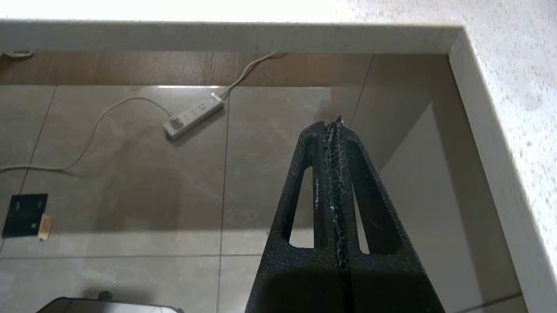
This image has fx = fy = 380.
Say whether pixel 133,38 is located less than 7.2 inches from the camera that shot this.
Nope
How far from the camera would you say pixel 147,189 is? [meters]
Looks like 1.172 meters.
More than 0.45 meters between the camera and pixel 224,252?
Yep
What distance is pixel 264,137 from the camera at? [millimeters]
Close to 1276 millimeters.
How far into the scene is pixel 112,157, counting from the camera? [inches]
It's roughly 48.1 inches from the lens.
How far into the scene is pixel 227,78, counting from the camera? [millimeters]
I'd estimate 1398 millimeters.
